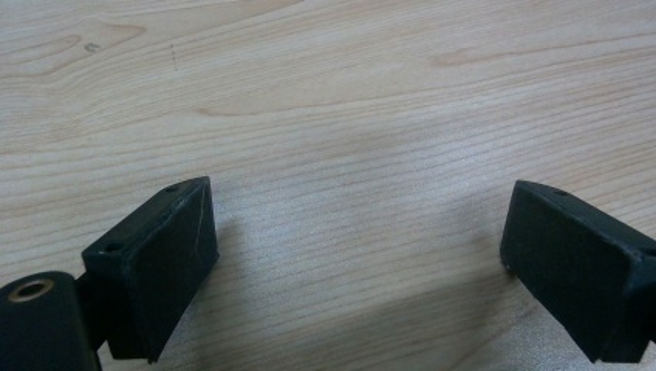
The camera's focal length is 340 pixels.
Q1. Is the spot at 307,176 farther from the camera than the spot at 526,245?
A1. Yes

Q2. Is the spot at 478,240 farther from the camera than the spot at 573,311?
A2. Yes

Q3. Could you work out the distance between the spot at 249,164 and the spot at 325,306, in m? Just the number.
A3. 0.051

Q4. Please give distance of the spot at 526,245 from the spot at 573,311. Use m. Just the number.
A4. 0.017

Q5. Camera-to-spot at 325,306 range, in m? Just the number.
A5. 0.091

